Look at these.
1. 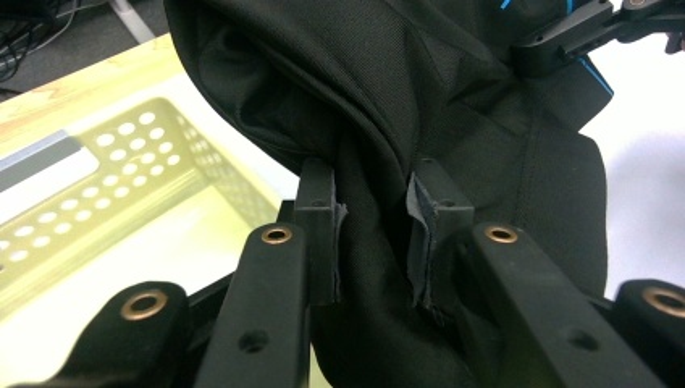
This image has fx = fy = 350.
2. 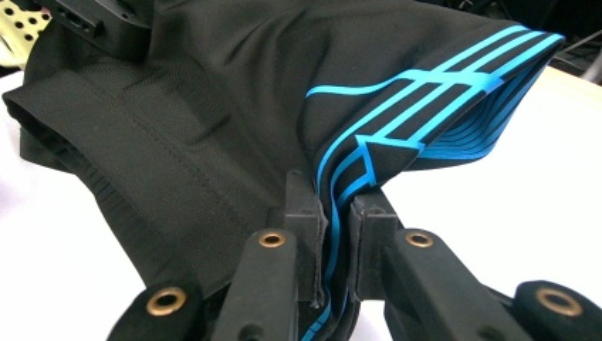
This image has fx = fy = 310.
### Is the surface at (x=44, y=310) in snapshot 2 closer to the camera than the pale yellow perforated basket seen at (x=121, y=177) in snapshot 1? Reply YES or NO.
YES

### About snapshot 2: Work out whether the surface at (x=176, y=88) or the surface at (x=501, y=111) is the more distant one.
The surface at (x=176, y=88)

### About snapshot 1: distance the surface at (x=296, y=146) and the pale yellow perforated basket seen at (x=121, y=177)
20.9cm

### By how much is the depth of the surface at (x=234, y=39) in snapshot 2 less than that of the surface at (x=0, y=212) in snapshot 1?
8.6cm

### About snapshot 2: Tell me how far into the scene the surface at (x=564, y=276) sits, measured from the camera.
20.8cm

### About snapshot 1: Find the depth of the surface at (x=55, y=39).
138.2cm

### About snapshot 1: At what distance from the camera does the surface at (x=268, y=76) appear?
10.4cm

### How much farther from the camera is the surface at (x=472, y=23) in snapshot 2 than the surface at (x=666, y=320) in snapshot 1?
3.7cm

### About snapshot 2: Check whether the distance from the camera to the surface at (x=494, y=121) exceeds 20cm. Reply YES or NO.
NO

